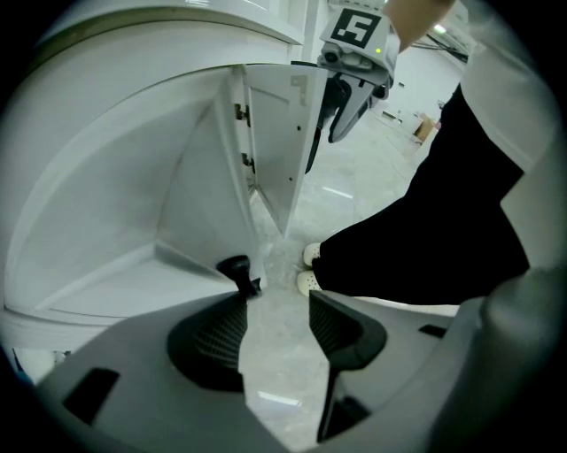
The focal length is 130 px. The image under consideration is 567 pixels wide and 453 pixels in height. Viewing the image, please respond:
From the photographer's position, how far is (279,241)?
69.3 centimetres

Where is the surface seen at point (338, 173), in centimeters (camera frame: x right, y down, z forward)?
(45.2, -42.1, 99.4)

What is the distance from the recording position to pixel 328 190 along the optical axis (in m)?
0.891

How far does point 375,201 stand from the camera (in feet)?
2.954

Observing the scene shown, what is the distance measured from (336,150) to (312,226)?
0.923m

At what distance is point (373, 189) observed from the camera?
3.141ft

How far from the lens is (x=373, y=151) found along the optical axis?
1278mm

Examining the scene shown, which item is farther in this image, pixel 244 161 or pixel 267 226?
pixel 267 226

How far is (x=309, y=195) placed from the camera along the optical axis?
33.54 inches

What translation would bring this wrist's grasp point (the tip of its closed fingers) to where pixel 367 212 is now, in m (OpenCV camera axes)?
(0.579, -0.144, 0.729)

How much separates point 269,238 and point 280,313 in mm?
371

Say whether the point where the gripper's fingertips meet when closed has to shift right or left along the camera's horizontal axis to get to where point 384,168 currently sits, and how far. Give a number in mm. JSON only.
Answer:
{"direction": "right", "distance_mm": 1050}

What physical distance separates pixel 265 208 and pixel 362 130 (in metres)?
2.006

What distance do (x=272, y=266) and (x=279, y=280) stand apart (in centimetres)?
7.2

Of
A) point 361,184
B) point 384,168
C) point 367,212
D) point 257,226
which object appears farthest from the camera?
point 384,168

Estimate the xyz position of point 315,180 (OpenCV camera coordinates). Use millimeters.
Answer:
(240, -334, 930)

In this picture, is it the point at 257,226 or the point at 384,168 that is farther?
the point at 384,168

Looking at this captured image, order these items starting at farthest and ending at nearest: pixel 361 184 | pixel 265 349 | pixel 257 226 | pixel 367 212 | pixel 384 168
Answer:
pixel 384 168, pixel 361 184, pixel 367 212, pixel 257 226, pixel 265 349

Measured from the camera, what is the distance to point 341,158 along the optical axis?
1104 millimetres

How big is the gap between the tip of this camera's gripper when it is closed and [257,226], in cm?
63.5

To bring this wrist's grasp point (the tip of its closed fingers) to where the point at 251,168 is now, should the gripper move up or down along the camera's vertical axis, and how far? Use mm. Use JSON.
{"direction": "up", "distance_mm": 277}

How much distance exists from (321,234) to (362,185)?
2.046ft

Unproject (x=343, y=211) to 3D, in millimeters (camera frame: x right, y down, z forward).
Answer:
(391, -90, 820)

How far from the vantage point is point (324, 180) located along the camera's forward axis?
0.935 metres

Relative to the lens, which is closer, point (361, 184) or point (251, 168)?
point (251, 168)

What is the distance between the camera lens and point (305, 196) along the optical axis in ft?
2.778

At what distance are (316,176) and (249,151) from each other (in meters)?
0.648
